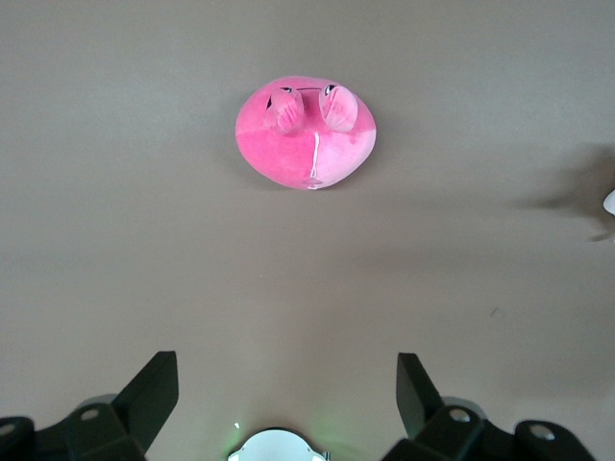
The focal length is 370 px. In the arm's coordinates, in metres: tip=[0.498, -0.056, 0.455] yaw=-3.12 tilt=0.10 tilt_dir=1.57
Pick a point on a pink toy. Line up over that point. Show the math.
Pink toy: pixel (304, 132)
Going straight down, the gripper lands at: (304, 218)
Gap right in the picture ≈ 0.006 m
Gap up in the picture ≈ 0.128 m
Picture right, in the arm's axes = (cos(yaw), sin(yaw)) = (cos(-3.12), sin(-3.12)) = (-1.000, -0.022)
Picture up, in the arm's axes = (-sin(yaw), cos(yaw)) = (0.022, -1.000)
Move = gap right * picture right + gap up * picture up = 0.006 * (-1.000, -0.022) + 0.128 * (0.022, -1.000) = (-0.003, -0.128) m
Target = tip + move = (0.498, -0.056) + (-0.003, -0.128) = (0.495, -0.184) m
Distance to move = sqrt((-0.003)^2 + (-0.128)^2) = 0.128 m
Lined up before moving (within 0.02 m)? 0.128 >= 0.02, so no
